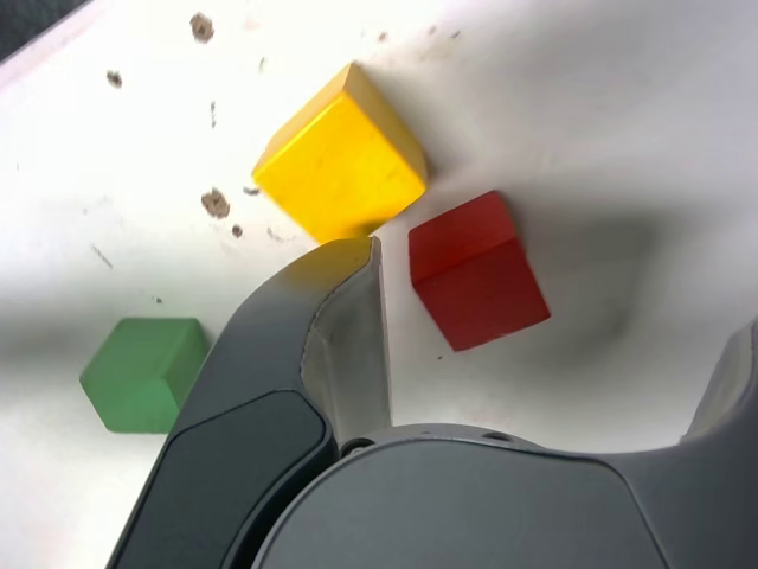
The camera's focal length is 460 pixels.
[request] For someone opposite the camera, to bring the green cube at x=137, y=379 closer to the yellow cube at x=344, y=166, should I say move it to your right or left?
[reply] Left.
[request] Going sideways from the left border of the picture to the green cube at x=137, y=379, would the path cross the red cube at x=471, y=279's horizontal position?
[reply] No.
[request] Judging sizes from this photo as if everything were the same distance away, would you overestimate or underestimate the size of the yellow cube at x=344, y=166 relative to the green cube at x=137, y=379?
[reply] Overestimate.
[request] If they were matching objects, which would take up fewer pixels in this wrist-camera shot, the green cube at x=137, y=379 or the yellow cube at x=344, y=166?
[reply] The green cube.
